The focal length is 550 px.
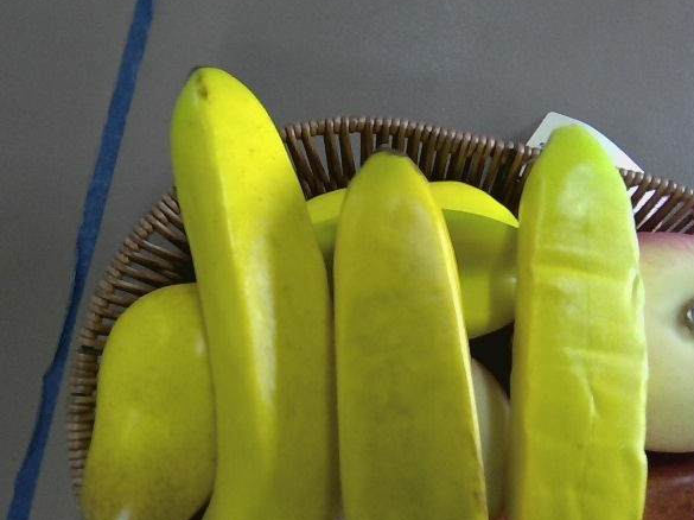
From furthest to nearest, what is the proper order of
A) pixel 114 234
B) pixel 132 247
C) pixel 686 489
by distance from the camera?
1. pixel 114 234
2. pixel 132 247
3. pixel 686 489

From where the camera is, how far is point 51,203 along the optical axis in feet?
0.87

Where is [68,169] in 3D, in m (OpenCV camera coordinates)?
(-0.135, -0.044, 0.266)

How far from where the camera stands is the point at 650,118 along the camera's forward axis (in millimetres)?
267

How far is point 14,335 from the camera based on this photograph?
258 mm

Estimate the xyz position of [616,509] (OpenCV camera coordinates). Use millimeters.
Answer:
(72, 67, 146)

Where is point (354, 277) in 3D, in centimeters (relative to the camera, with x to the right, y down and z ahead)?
(0.2, 0.5, 15.5)

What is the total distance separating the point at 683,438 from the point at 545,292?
6.8 cm

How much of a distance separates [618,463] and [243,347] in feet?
0.35

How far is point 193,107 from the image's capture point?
172 mm

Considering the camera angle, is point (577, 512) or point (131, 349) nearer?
point (577, 512)

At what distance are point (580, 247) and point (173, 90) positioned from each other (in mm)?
202

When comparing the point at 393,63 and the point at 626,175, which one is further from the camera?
the point at 393,63

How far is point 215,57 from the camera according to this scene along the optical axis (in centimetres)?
27.1

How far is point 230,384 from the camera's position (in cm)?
16.1

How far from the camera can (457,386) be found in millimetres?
143

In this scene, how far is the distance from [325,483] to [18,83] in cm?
24.4

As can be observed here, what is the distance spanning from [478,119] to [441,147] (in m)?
0.06

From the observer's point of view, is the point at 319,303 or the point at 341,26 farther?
the point at 341,26

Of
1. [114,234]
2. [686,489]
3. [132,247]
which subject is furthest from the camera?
[114,234]

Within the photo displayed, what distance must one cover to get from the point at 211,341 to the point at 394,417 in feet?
0.20

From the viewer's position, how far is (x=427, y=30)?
10.69 inches

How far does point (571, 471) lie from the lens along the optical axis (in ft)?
0.48
